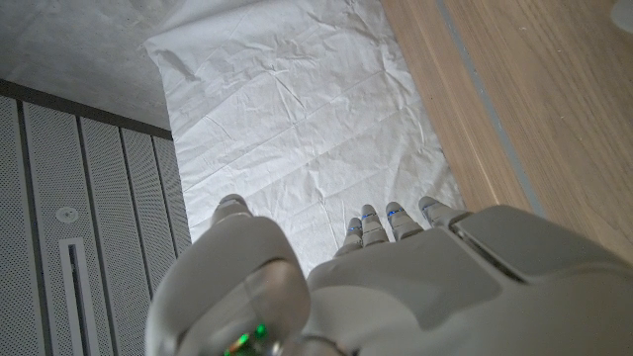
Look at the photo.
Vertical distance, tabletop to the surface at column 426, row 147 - 1.2 inches
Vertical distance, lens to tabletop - 6.3 inches
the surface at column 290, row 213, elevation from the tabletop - 17.0 inches
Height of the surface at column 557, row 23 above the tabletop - 0.0 inches
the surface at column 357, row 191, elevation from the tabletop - 9.0 inches
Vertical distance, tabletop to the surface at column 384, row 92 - 3.0 inches
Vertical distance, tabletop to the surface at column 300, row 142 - 13.4 inches
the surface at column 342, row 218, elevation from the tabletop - 11.3 inches
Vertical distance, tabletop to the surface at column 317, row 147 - 11.6 inches
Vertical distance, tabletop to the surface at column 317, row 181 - 12.8 inches
